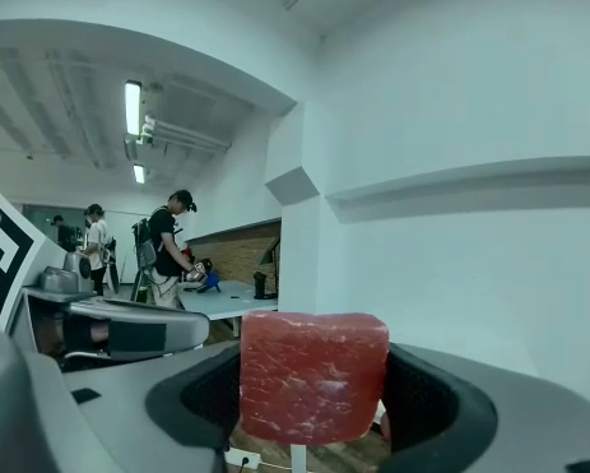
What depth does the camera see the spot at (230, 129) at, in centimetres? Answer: 284.5 cm.
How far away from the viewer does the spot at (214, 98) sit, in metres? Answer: 2.175 m.
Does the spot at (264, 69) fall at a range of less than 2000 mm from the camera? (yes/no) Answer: Yes.
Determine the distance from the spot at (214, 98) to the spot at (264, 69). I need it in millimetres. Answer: 1611 mm.
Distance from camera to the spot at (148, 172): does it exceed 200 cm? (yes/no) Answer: Yes.
